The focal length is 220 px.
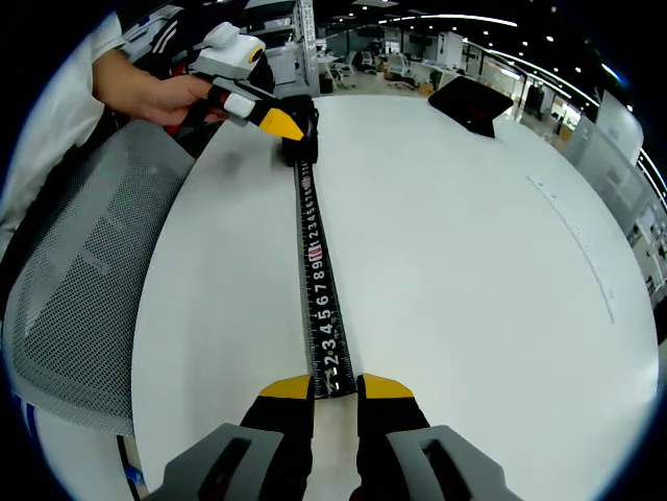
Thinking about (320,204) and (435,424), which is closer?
(435,424)

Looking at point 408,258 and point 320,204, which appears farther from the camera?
point 320,204

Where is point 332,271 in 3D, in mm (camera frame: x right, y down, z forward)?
(-3, 5, 162)

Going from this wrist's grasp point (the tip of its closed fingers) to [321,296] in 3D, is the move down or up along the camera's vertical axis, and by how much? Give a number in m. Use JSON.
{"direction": "up", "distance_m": 0.040}

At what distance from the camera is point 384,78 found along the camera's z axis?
10.358 ft

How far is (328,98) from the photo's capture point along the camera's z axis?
17.74 inches

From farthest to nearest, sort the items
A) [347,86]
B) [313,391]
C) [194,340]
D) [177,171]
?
[347,86] > [177,171] > [194,340] > [313,391]

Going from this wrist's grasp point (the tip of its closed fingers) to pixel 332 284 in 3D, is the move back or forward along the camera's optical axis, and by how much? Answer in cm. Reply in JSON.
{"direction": "forward", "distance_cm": 2.5}

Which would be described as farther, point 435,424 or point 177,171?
point 177,171

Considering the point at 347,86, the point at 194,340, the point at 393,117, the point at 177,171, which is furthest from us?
the point at 347,86

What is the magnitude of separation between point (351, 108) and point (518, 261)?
42.8 centimetres

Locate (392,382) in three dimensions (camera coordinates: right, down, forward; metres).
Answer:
(0.026, 0.056, 0.092)

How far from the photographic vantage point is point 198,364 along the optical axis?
130mm

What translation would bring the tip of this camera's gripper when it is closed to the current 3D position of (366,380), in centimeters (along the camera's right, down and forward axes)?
(1.0, -0.6, -3.0)

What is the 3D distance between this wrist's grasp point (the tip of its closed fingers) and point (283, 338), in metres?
0.046

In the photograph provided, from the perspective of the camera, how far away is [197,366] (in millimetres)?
129

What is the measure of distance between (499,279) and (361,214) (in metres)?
0.144

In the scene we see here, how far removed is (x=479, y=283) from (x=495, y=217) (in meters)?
0.099

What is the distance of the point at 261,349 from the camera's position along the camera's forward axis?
0.138 meters

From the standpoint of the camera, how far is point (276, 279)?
0.168m

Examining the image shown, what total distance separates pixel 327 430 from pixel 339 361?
0.049 metres

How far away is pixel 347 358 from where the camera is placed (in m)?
0.116

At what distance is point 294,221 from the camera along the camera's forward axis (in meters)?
0.200

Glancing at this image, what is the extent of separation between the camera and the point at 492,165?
0.861 feet

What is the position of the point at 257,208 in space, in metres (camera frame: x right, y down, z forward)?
(-0.083, -0.059, 0.215)

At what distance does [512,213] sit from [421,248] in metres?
0.154

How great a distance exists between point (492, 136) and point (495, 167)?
174mm
